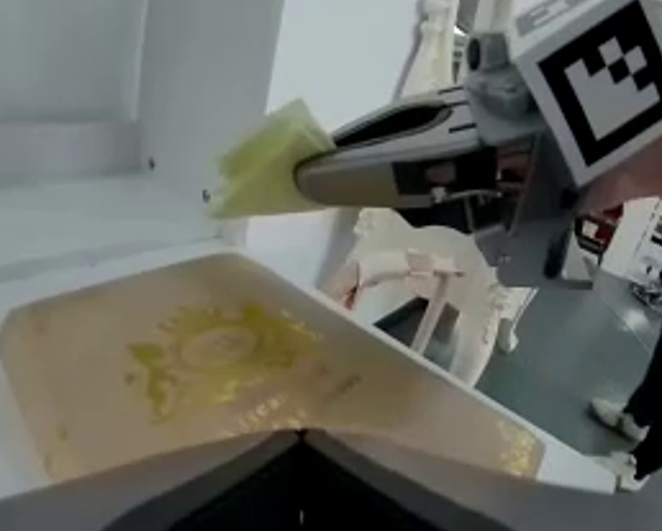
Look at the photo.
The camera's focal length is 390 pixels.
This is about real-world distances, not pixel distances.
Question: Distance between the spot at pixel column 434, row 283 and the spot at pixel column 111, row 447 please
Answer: approx. 672 mm

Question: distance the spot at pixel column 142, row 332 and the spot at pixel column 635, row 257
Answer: approx. 3672 mm

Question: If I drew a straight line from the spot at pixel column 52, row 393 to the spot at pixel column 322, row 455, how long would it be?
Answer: approx. 113 mm

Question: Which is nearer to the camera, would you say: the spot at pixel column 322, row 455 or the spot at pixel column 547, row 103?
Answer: the spot at pixel column 322, row 455

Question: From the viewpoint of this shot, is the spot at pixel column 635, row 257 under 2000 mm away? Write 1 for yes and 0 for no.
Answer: 0

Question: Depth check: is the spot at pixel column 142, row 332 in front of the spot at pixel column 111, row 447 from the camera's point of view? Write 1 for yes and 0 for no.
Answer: 0

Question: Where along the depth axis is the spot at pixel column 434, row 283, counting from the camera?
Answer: approx. 730 mm

